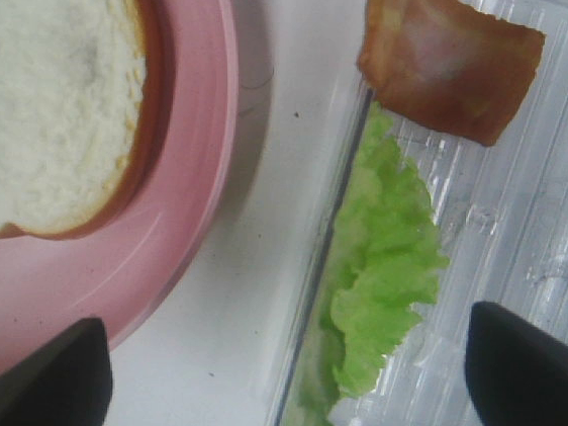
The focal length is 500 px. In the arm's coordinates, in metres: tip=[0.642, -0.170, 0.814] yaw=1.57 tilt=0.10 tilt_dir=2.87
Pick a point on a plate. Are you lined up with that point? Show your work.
Plate: at (24, 287)
Where the gripper would land: (271, 246)
Offset right in the image ≈ -0.088 m
Offset up in the image ≈ -0.011 m
Image right, in the arm's axes = (cos(yaw), sin(yaw)) = (cos(1.57), sin(1.57)) = (0.001, 1.000)
Image up, in the arm's axes = (-sin(yaw), cos(yaw)) = (-1.000, 0.001)
Move = offset right · image right + offset up · image up = -0.088 · (0.001, 1.000) + (-0.011) · (-1.000, 0.001) = (0.011, -0.088) m
Goal = tip + move = (0.642, -0.170) + (0.011, -0.088) = (0.653, -0.258) m
Distance to move = √(0.011² + (-0.088)²) = 0.089 m
Lined up (within 0.02 m)? 0.089 ≥ 0.02, so no
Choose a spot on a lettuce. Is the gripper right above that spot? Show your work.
Lettuce: at (384, 263)
Where the gripper would land: (271, 246)
Offset right in the image ≈ 0.040 m
Offset up in the image ≈ -0.003 m
Image right, in the arm's axes = (cos(yaw), sin(yaw)) = (cos(1.57), sin(1.57)) = (0.001, 1.000)
Image up, in the arm's axes = (-sin(yaw), cos(yaw)) = (-1.000, 0.001)
Move = offset right · image right + offset up · image up = 0.040 · (0.001, 1.000) + (-0.003) · (-1.000, 0.001) = (0.003, 0.040) m
Goal = tip + move = (0.642, -0.170) + (0.003, 0.040) = (0.645, -0.130) m
Distance to move = √(0.003² + 0.040²) = 0.040 m
Lined up (within 0.02 m)? 0.040 ≥ 0.02, so no
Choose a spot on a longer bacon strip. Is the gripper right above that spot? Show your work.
Longer bacon strip: at (445, 65)
Where the gripper would land: (271, 246)
Offset right in the image ≈ 0.058 m
Offset up in the image ≈ 0.066 m
Image right, in the arm's axes = (cos(yaw), sin(yaw)) = (cos(1.57), sin(1.57)) = (0.001, 1.000)
Image up, in the arm's axes = (-sin(yaw), cos(yaw)) = (-1.000, 0.001)
Move = offset right · image right + offset up · image up = 0.058 · (0.001, 1.000) + 0.066 · (-1.000, 0.001) = (-0.066, 0.058) m
Goal = tip + move = (0.642, -0.170) + (-0.066, 0.058) = (0.576, -0.112) m
Distance to move = √((-0.066)² + 0.058²) = 0.088 m
Lined up (within 0.02 m)? 0.088 ≥ 0.02, so no
